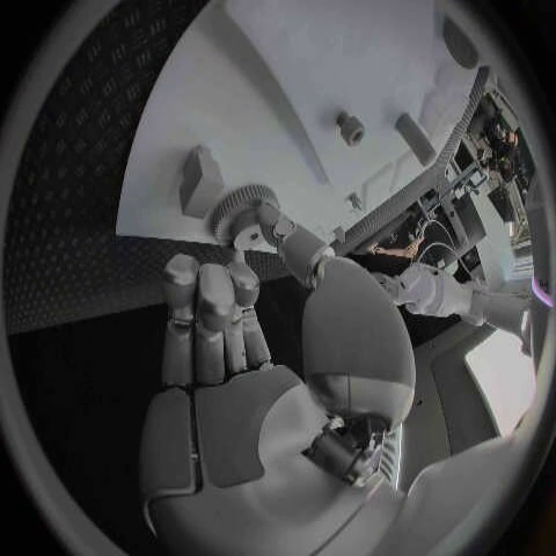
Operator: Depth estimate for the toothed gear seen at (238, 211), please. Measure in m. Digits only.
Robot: 0.109
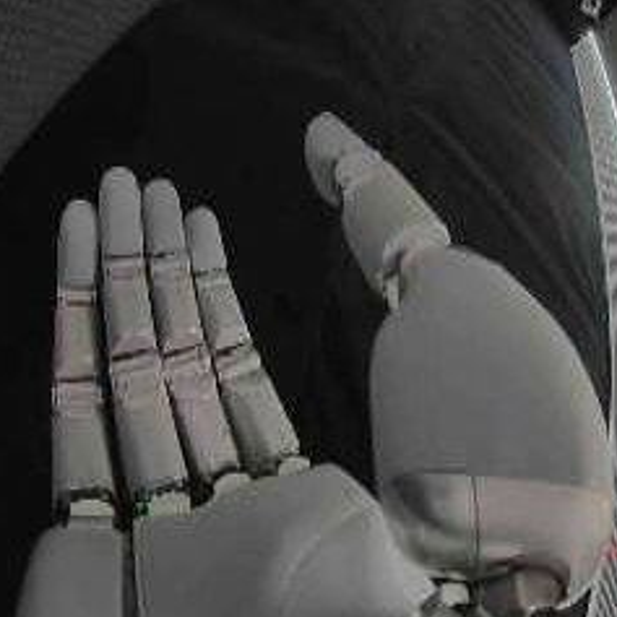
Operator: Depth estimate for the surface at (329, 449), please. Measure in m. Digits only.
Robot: 0.583
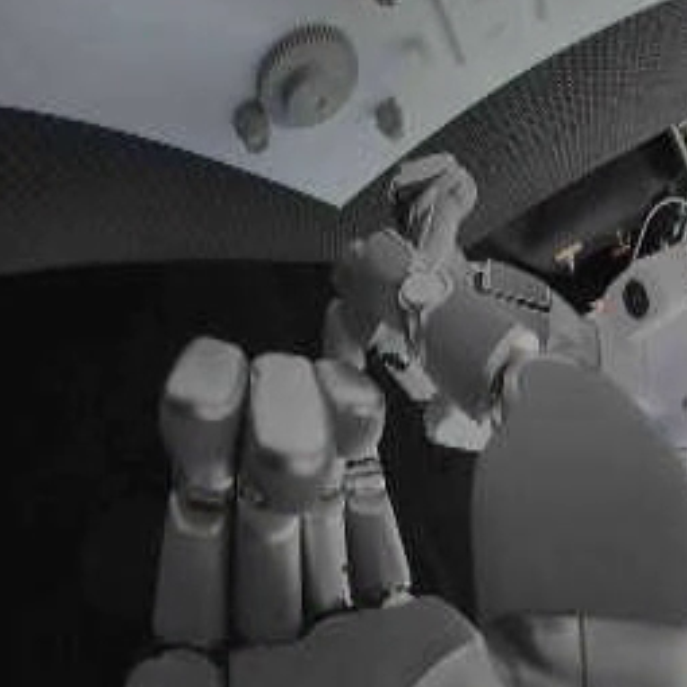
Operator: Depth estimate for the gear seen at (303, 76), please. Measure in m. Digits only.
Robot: 0.191
